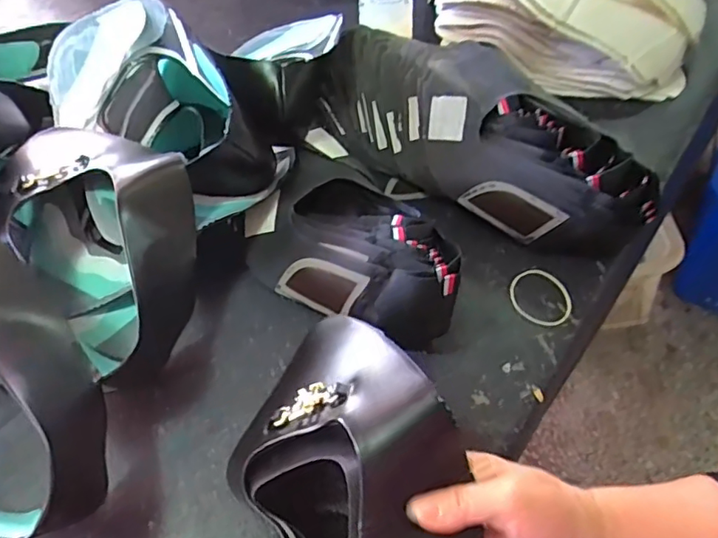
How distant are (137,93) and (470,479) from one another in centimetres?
43.4

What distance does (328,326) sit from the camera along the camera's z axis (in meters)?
0.383

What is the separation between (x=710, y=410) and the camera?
1.088 meters

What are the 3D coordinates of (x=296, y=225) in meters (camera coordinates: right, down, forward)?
(-0.052, -0.036, 0.478)

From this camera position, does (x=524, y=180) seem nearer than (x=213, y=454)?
No

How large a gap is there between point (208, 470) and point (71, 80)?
398 mm

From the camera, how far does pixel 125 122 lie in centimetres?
51.2

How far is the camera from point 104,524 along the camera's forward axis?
1.193 feet

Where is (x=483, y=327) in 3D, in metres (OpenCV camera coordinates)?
(0.097, 0.046, 0.444)

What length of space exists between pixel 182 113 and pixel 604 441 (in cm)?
95.8

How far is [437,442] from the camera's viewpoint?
0.982ft

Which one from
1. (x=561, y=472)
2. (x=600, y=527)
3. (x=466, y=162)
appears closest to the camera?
(x=600, y=527)

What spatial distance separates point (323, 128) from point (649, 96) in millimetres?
349

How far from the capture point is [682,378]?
45.07 inches

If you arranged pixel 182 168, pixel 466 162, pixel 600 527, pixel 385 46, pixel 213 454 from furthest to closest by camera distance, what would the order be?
pixel 385 46 > pixel 466 162 > pixel 182 168 > pixel 213 454 > pixel 600 527

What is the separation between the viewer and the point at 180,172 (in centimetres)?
44.1

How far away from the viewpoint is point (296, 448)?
33.5 cm

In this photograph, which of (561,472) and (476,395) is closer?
(476,395)

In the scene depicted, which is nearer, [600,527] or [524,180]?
[600,527]

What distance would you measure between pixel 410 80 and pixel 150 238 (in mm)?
280

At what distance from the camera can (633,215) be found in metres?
0.445

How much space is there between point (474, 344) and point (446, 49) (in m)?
0.310

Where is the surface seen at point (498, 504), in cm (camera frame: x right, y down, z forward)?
(6.9, 11.6, 28.1)
